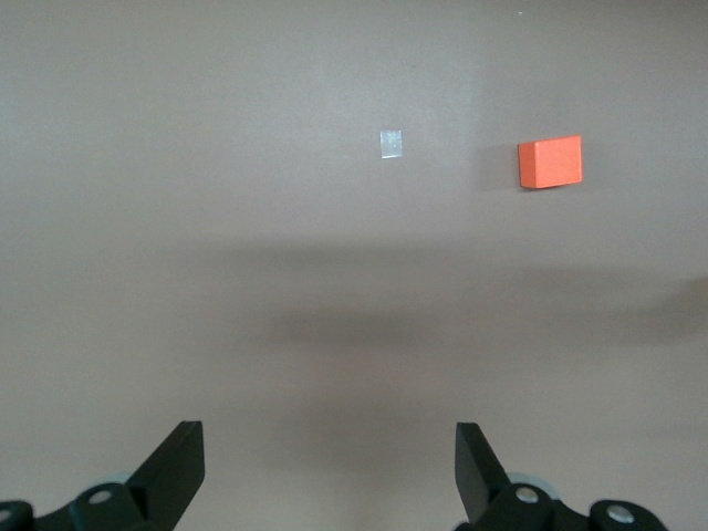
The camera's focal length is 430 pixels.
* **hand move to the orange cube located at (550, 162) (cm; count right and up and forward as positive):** (+21.4, +15.1, +30.2)
